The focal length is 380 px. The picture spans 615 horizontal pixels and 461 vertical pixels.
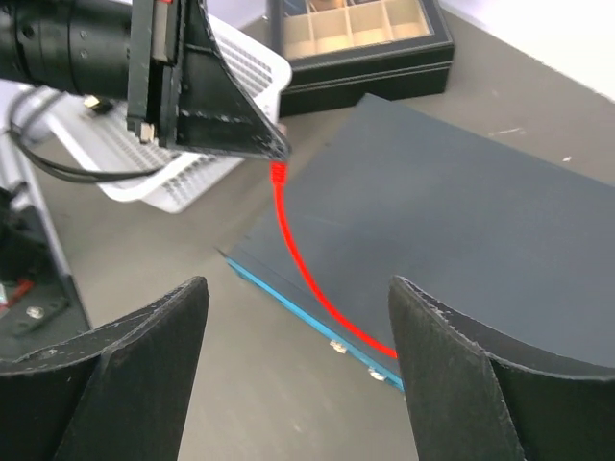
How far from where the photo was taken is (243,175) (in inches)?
20.49

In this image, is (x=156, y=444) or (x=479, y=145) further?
(x=479, y=145)

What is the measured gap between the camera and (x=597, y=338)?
1.044 ft

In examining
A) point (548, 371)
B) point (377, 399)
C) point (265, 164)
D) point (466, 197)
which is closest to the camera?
point (548, 371)

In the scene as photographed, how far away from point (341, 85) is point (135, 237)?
346 mm

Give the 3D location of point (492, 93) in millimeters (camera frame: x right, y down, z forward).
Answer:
(259, -196, 522)

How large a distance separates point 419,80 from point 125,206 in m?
0.446

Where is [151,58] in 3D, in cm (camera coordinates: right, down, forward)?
(-8.6, -9.7, 20.6)

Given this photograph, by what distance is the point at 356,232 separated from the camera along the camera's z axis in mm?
403

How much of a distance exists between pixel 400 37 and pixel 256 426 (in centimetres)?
53.6

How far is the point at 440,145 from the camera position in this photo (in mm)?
439

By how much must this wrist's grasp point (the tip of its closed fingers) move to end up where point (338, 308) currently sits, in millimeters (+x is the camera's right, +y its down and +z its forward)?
(34, 53, 218)

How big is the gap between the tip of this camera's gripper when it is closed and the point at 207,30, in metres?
0.166

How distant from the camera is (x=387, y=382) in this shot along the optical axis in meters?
0.366

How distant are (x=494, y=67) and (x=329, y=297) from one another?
0.432 m

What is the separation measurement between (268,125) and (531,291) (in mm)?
281

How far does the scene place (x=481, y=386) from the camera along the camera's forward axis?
70mm

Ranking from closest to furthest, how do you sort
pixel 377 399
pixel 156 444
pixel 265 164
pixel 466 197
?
pixel 156 444 < pixel 377 399 < pixel 466 197 < pixel 265 164

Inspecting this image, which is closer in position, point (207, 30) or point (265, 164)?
point (207, 30)

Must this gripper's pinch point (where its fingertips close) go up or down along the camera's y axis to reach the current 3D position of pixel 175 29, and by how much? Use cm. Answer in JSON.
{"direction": "up", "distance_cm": 13.2}

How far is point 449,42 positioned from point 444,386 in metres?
0.498

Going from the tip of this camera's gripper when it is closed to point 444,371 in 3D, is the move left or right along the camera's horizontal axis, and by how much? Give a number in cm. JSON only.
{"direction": "right", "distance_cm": 3.6}

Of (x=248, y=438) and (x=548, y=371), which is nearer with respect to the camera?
(x=548, y=371)

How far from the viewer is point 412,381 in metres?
0.112

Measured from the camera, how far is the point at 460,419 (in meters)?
0.079

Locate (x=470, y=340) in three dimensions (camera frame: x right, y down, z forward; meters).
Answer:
(0.037, 0.024, 0.085)

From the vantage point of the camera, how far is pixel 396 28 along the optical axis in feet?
1.809
